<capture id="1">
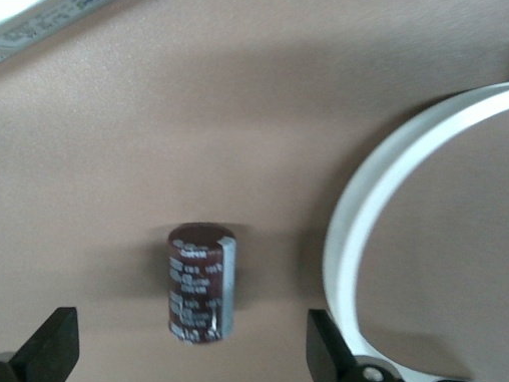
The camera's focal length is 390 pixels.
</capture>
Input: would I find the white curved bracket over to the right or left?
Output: Right.
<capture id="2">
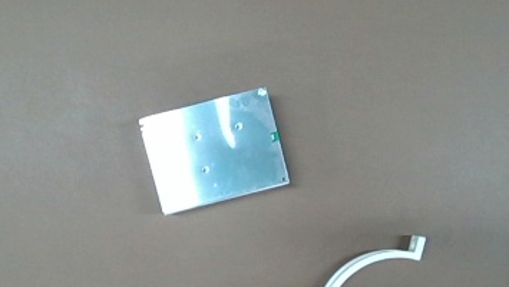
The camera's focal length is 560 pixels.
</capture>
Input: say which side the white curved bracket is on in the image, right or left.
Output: Right.
